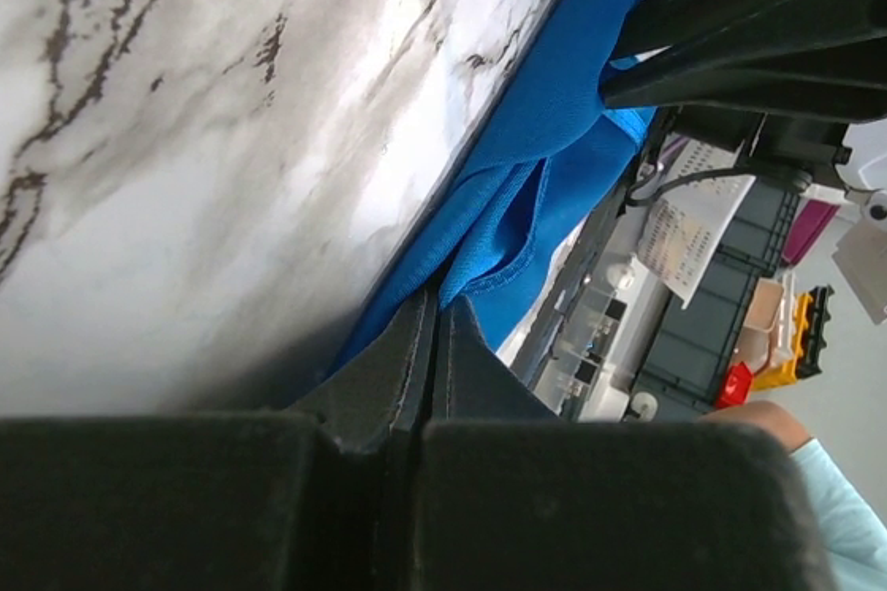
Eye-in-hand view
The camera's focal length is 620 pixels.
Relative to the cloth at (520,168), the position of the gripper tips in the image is lower.
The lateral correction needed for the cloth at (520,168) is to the right.
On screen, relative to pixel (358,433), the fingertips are higher.
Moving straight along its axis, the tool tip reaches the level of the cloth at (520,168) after 1.0 in.
